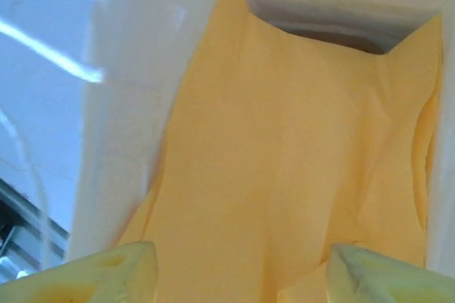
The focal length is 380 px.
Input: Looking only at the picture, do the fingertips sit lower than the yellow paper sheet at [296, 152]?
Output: yes
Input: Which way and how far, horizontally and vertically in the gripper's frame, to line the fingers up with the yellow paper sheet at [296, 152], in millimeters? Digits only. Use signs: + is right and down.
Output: (+32, +45)
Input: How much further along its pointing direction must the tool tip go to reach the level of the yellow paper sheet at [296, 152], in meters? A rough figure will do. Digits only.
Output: 0.13
